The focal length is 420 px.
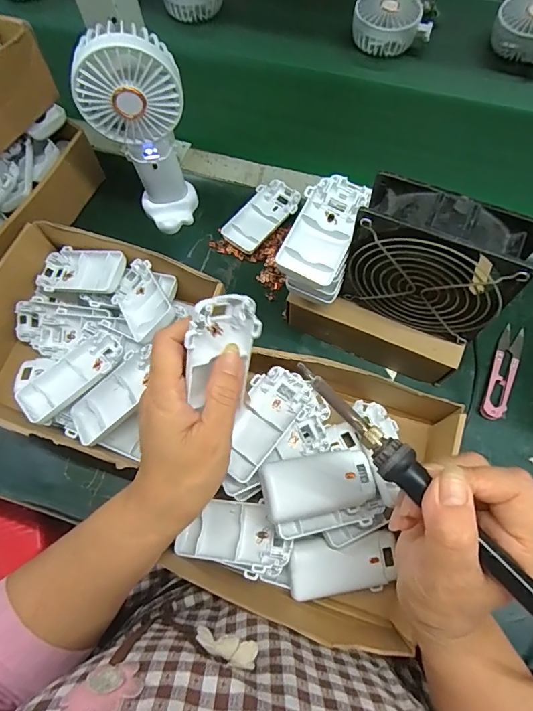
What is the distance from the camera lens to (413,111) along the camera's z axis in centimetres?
57.9

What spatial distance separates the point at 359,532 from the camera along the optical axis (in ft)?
1.104

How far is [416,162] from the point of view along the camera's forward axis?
610 mm

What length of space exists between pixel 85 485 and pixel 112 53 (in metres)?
0.360

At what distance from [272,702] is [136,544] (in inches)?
4.55

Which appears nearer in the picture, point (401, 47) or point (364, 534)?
point (364, 534)

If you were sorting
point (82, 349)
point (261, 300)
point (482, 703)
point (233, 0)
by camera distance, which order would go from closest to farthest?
point (482, 703) < point (82, 349) < point (261, 300) < point (233, 0)

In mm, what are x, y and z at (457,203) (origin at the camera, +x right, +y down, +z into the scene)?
(127, -101, 278)

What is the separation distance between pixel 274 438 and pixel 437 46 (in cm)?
60.9

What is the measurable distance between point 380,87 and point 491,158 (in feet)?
0.635

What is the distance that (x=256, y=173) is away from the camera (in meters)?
0.500

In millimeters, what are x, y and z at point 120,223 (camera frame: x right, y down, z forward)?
(-195, -176, 559)

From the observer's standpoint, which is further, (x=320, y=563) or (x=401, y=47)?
(x=401, y=47)

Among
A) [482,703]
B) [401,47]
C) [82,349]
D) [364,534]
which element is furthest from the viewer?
[401,47]

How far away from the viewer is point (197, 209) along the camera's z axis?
490mm

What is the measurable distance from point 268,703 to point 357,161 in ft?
2.081

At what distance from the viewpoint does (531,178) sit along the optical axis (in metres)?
0.620

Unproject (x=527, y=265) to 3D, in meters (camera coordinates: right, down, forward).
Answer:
(0.162, -0.056, 0.259)

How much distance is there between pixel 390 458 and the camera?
224 millimetres

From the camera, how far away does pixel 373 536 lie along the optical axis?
0.338m

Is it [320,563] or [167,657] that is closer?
[167,657]

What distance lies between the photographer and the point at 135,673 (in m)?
0.229

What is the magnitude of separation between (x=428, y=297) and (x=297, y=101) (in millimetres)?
407
